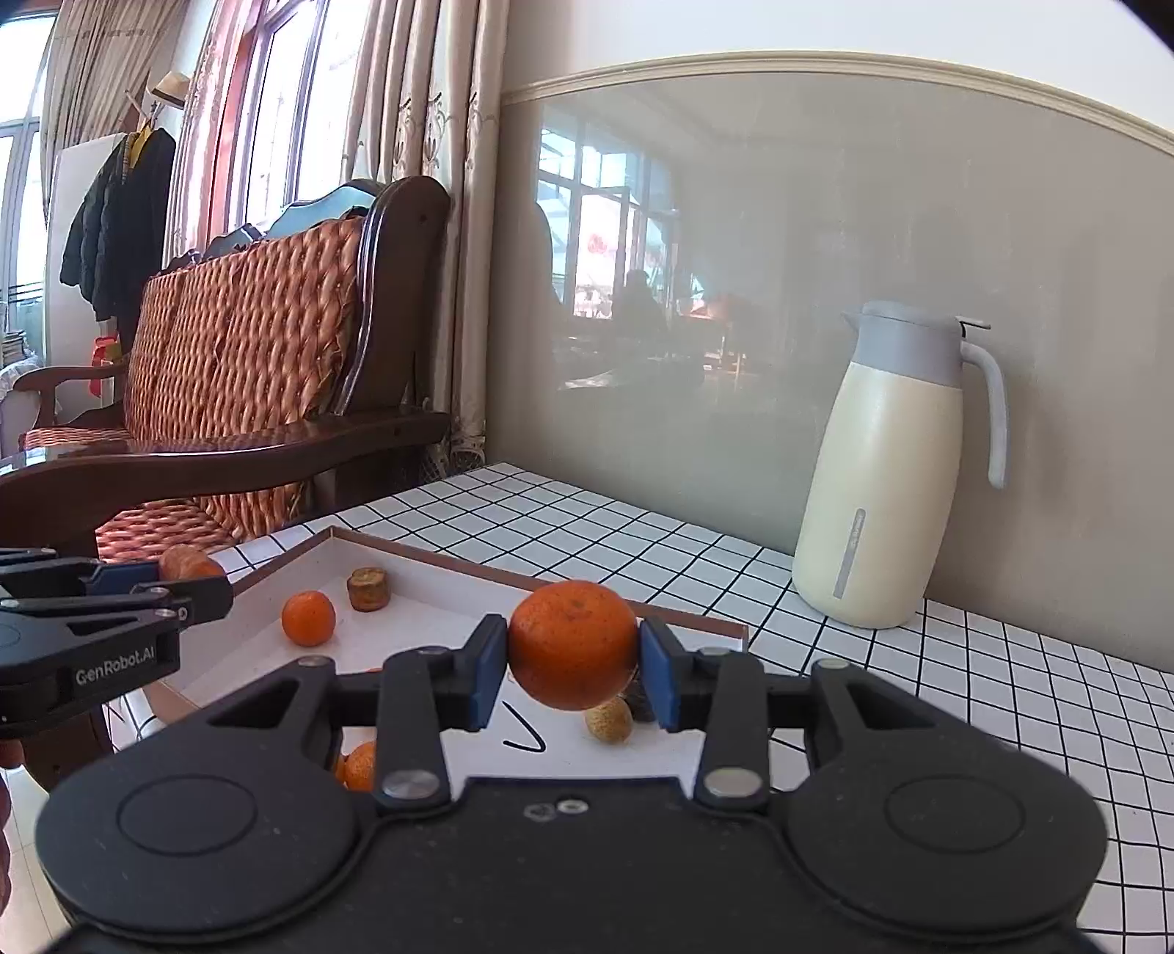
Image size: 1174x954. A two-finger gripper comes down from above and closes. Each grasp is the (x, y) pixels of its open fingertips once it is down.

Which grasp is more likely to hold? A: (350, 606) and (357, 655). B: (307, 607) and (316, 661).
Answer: B

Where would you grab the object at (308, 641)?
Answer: [[271, 637], [350, 624]]

